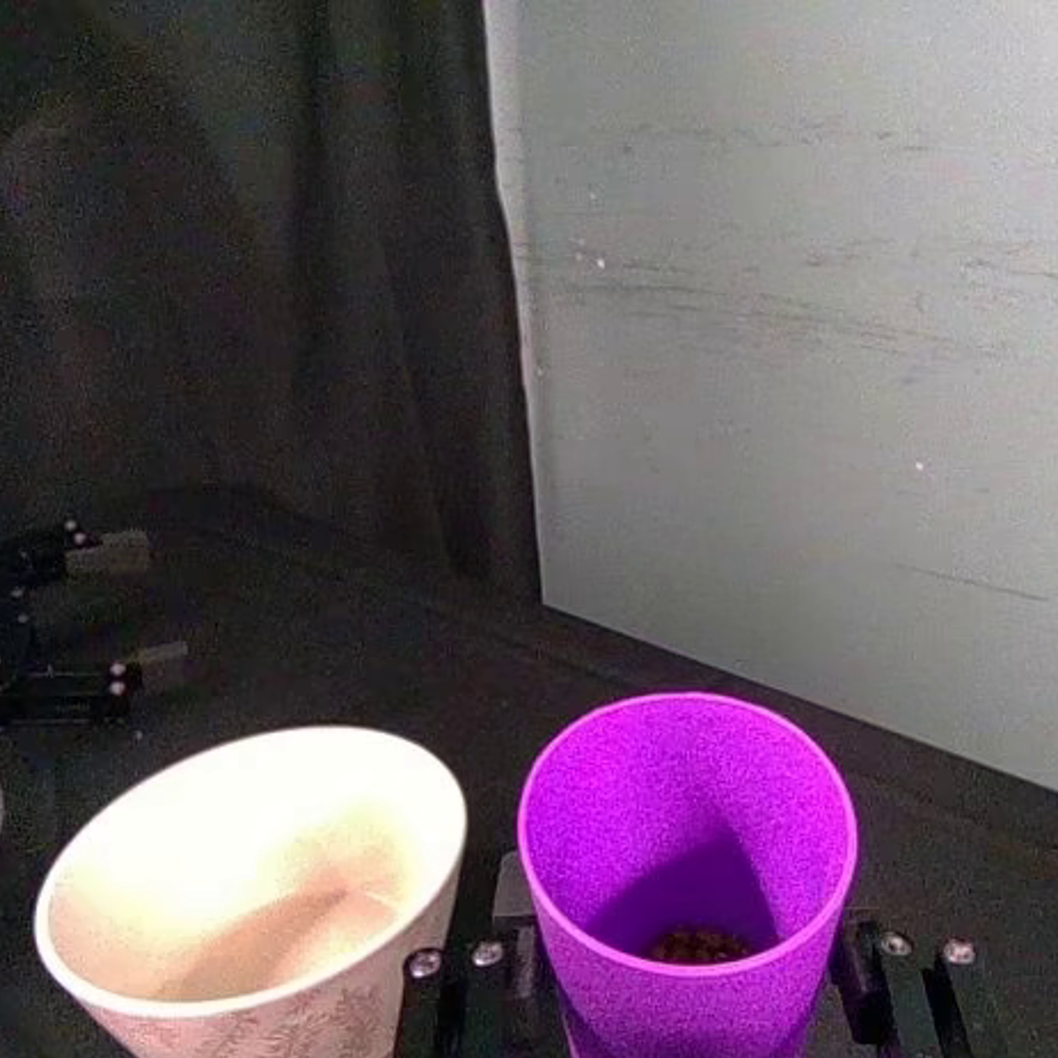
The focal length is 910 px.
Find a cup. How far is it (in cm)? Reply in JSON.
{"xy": [234, 917], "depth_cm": 34.9}
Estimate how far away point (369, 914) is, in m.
0.352
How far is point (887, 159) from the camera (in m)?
0.661
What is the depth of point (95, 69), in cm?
72.0
